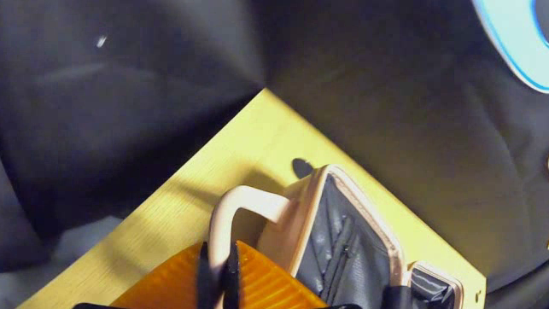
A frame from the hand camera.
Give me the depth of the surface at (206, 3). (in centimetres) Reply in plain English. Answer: The surface at (206, 3) has a depth from the camera of 32.6cm.
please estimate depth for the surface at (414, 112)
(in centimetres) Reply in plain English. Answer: The distance from the camera to the surface at (414, 112) is 38.9cm.
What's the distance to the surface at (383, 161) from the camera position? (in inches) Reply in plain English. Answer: The distance between the lens and the surface at (383, 161) is 20.0in.
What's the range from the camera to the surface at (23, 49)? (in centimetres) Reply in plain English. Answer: The surface at (23, 49) has a depth from the camera of 22.0cm.
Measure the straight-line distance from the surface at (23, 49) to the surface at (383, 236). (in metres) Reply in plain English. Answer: distance from the surface at (23, 49) to the surface at (383, 236) is roughly 0.536m
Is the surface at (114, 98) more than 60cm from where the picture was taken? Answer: no
